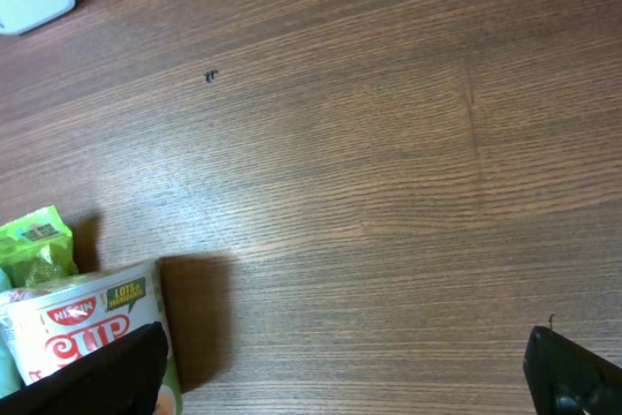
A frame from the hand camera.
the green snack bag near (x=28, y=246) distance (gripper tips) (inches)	11.4
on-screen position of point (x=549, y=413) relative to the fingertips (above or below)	below
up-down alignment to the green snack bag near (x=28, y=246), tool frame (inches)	down by 2.6
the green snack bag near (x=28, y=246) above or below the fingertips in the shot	above
